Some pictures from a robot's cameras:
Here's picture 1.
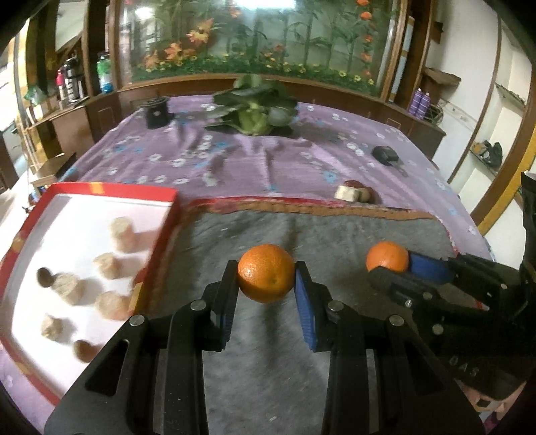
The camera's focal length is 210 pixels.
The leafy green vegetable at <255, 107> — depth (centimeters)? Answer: Approximately 32.8 centimeters.
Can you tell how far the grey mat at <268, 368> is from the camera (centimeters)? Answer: Approximately 12.4 centimeters.
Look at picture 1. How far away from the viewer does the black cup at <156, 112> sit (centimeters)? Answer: Approximately 36.2 centimeters.
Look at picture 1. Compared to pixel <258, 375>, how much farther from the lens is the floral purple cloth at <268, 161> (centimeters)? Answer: Approximately 19.2 centimeters.
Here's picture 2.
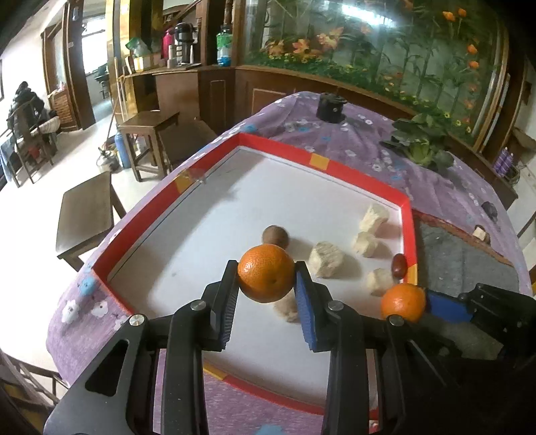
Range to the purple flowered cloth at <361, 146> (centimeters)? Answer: Approximately 36.6 centimeters.
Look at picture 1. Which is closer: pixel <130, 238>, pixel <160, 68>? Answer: Pixel <130, 238>.
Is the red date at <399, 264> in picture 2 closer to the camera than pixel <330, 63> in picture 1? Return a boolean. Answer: True
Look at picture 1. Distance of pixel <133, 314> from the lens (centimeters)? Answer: Approximately 12.0 centimeters.
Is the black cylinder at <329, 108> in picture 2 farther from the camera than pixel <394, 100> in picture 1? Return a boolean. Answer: False
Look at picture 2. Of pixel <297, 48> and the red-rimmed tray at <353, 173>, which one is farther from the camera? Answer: Pixel <297, 48>.
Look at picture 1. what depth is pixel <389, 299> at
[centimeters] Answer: Approximately 17.1 centimeters.
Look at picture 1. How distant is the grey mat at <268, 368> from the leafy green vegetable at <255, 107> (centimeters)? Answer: Approximately 37.1 centimeters.
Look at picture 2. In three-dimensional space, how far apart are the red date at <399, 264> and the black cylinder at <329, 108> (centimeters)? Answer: Approximately 38.2 centimeters.
